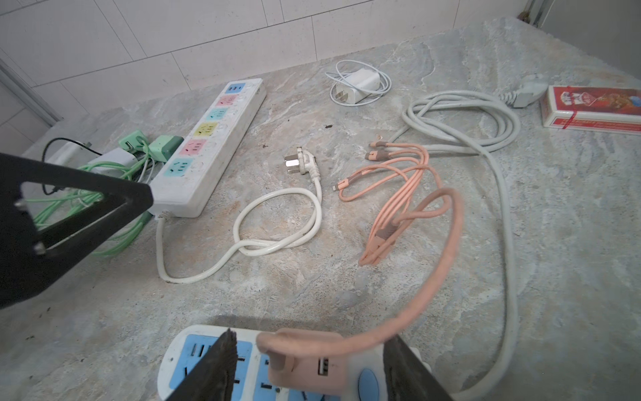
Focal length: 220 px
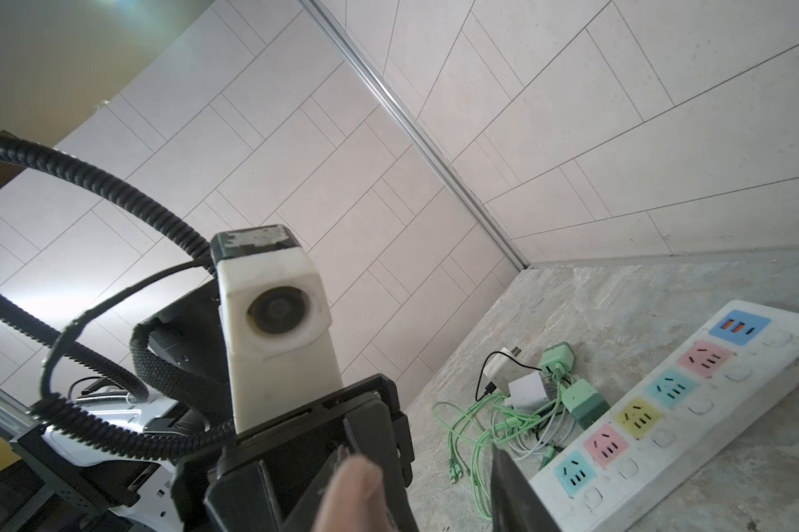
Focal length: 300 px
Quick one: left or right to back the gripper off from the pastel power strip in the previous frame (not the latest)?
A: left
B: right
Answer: B
